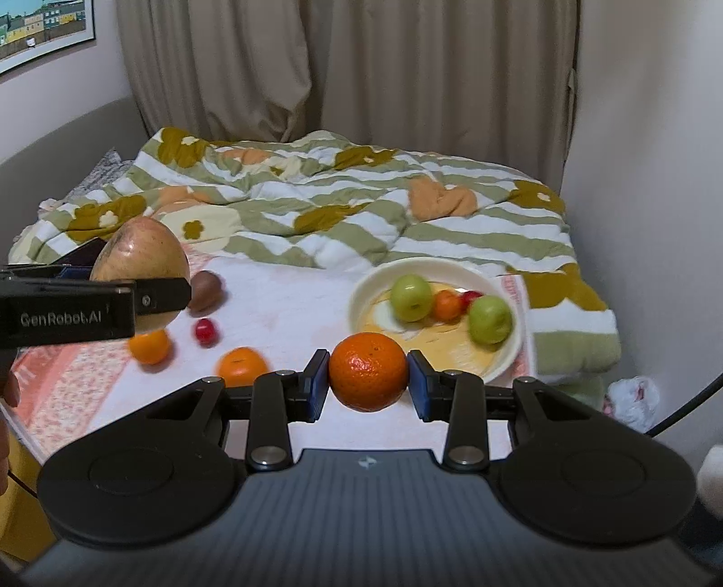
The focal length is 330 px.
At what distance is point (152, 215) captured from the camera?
37.40 inches

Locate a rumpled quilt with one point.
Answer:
(343, 203)

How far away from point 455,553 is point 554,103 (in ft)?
4.926

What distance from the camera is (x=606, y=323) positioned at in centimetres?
48.6

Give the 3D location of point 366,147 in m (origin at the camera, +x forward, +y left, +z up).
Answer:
(1.300, -0.003, 0.530)

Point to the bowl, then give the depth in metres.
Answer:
(433, 268), 0.438 metres

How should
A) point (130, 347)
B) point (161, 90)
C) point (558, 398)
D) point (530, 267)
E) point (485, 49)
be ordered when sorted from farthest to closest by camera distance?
1. point (161, 90)
2. point (485, 49)
3. point (530, 267)
4. point (130, 347)
5. point (558, 398)

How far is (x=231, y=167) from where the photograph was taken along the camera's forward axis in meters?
1.114

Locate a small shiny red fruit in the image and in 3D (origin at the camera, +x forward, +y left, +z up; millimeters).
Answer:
(206, 329), at (365, 189, -61)

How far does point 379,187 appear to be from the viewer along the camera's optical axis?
3.459 ft

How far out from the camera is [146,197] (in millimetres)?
988

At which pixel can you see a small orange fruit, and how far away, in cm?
[447,305], 38.2 cm

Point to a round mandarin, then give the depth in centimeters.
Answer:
(368, 370), 11.8 centimeters

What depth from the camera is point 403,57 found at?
117.6 cm

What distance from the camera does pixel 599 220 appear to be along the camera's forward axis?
2.913ft

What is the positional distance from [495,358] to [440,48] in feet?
4.156

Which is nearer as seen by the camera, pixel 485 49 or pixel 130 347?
pixel 130 347

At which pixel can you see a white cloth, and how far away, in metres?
(289, 307), 0.421 metres

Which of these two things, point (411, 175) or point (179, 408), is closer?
point (179, 408)

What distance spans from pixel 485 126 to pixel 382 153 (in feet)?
1.573

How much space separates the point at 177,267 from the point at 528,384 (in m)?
0.174

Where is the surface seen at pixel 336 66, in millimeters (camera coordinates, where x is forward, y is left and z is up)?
(1223, 125, 897)

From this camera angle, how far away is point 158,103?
137.0 cm
